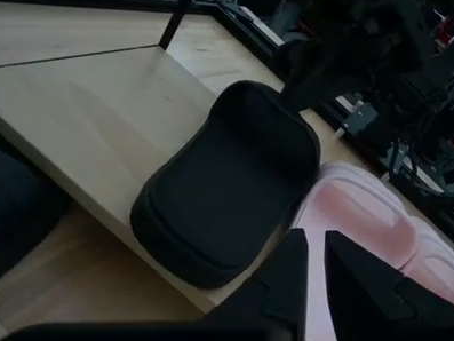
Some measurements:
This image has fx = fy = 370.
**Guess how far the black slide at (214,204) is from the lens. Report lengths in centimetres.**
About 22.7 cm from the camera.

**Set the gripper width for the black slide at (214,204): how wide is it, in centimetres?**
About 8.2 cm, judging by the image.

